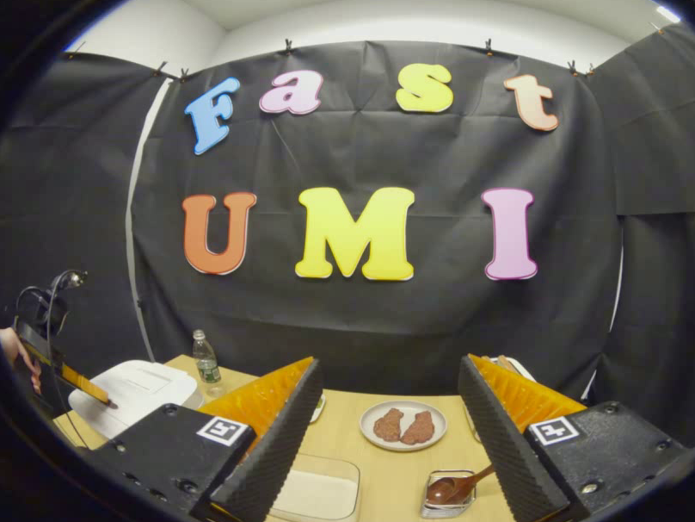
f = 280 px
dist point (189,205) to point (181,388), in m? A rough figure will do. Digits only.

0.72

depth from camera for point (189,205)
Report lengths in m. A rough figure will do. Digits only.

0.87

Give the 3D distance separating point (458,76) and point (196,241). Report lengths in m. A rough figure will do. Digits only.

1.19

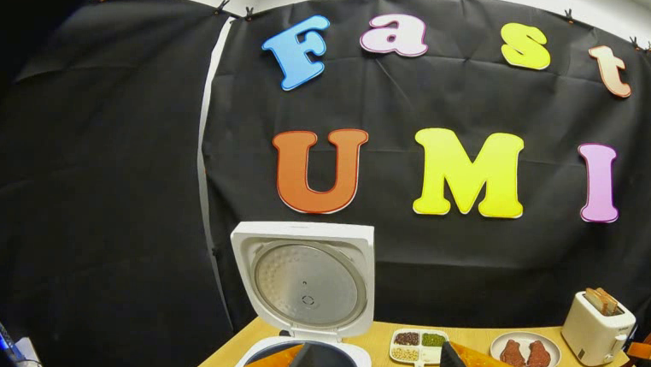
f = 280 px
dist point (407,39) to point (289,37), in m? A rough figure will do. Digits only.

0.42

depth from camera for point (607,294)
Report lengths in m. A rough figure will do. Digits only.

0.32

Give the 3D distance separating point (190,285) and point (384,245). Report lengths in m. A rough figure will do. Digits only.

0.69

